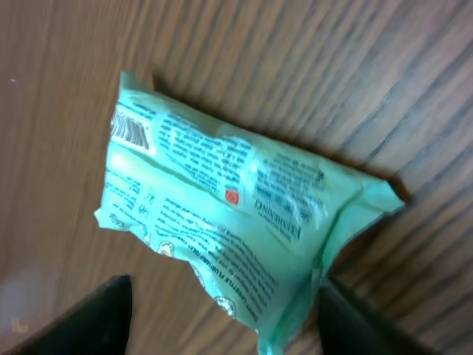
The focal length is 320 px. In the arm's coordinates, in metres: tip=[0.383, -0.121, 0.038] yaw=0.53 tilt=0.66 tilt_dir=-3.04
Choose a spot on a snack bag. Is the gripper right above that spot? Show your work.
Snack bag: pixel (240, 205)
Spot straight below the gripper: (256, 269)
Error right in the picture ≈ -0.008 m
Error up in the picture ≈ 0.021 m
Picture right, in the arm's axes = (cos(yaw), sin(yaw)) = (cos(0.53), sin(0.53)) = (0.863, 0.506)
Picture up, in the arm's axes = (-sin(yaw), cos(yaw)) = (-0.506, 0.863)
Move = error right * picture right + error up * picture up = -0.008 * (0.863, 0.506) + 0.021 * (-0.506, 0.863) = (-0.018, 0.014) m
Goal = tip + move = (0.383, -0.121) + (-0.018, 0.014) = (0.365, -0.107) m
Length of the move = sqrt((-0.018)^2 + 0.014^2) = 0.023 m
Lined up (within 0.02 m)? 0.023 >= 0.02, so no
